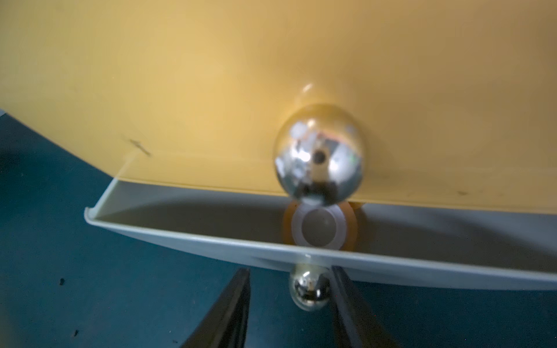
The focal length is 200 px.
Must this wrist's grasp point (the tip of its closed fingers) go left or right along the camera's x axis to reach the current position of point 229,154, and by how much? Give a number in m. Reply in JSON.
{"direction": "left", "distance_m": 0.020}

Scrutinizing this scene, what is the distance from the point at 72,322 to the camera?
0.160 metres

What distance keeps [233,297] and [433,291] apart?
0.156 m

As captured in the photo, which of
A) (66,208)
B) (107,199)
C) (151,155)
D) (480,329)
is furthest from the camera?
(66,208)

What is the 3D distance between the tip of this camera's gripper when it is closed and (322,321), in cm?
7.5

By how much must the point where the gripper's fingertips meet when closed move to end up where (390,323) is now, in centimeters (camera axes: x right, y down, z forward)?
(7.3, 5.0, 4.4)

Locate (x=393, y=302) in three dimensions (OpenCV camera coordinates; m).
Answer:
(0.083, 0.091, 0.145)

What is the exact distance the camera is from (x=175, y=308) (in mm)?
158

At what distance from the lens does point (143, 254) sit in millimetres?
183

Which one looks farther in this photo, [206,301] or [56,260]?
[56,260]

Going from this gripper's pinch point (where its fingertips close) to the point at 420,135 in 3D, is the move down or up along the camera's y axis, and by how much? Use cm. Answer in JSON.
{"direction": "up", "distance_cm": 5.9}

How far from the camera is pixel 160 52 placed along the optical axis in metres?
0.041

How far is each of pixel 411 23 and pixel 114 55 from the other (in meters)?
0.060

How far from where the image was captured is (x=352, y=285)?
7.9 cm

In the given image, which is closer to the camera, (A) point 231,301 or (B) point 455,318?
(A) point 231,301

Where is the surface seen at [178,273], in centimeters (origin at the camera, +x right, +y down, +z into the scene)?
(-9.0, 8.4, 17.1)

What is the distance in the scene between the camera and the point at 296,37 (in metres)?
0.036

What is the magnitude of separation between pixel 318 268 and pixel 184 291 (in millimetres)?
133

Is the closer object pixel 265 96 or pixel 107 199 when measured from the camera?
pixel 265 96

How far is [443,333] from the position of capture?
0.134 m

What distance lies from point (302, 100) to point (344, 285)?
0.231 ft

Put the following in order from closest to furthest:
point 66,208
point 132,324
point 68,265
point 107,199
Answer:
point 107,199, point 132,324, point 68,265, point 66,208

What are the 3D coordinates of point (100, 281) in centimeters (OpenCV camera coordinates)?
(-16.2, 9.2, 17.4)

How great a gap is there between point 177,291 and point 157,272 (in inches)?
1.05

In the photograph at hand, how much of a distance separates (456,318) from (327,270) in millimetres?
123

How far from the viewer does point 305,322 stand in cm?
14.4

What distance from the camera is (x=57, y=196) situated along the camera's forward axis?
228mm
